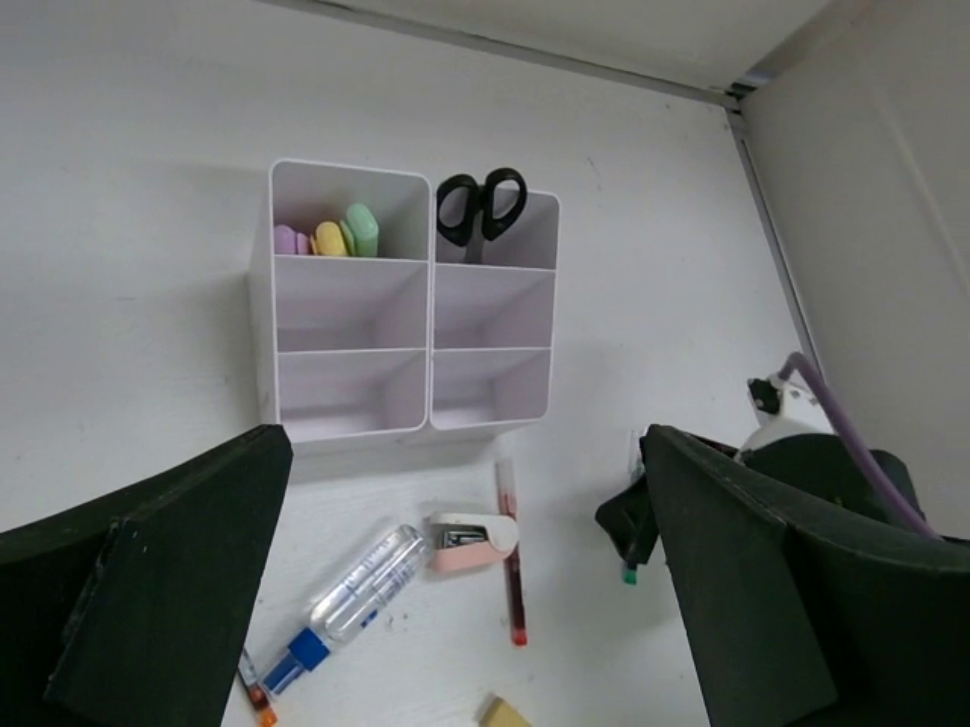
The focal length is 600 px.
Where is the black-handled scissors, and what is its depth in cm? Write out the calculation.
Location: (479, 200)
Opposite edges: (447, 239), (506, 168)
Span in the image = √((506 − 447)² + (239 − 168)²) = 92 px
True span ≈ 6.1 cm
Distance from the camera = focal length × true span / span in the image = 600 × 6.1 / 92 = 39.8 cm
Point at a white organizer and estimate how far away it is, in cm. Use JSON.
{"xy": [413, 344], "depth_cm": 39.3}
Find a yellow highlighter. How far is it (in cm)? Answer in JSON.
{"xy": [328, 241], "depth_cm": 34.3}
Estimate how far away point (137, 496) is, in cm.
9.7
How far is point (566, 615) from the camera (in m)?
0.469
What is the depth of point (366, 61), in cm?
53.4
